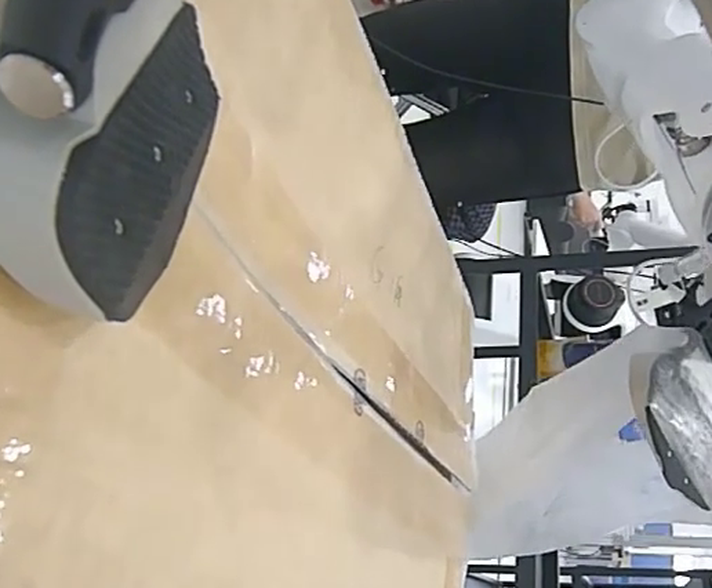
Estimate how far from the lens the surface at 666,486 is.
~22.5 cm.
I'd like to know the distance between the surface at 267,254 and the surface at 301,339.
~2.4 cm.
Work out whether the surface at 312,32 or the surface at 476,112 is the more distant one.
The surface at 476,112.
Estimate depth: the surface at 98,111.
~7.8 cm.
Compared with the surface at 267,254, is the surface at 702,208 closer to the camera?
No.
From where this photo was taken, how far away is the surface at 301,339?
~17.0 cm.
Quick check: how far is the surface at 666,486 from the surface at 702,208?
~19.0 cm.
